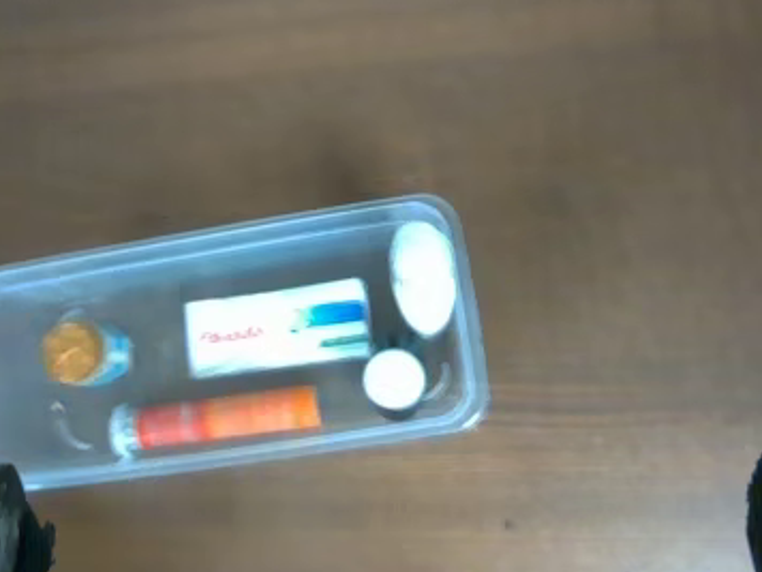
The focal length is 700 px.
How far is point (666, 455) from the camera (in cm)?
44.6
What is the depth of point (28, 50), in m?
0.561
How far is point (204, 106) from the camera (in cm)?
53.2
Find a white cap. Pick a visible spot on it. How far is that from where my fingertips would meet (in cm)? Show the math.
Where the fingertips would meet: at (360, 505), depth ≈ 9.5 cm
White cap: at (422, 251), depth ≈ 37.5 cm
Ahead = object depth - fingertip depth = 37.5 - 9.5 = 28.0 cm
Right of the fingertips ≈ 3.3 cm
Down from the fingertips ≈ -3.4 cm
Total distance = sqrt(ahead^2 + right^2 + down^2) = sqrt(28.0^2 + 3.3^2 + (-3.4)^2) = 28.4 cm
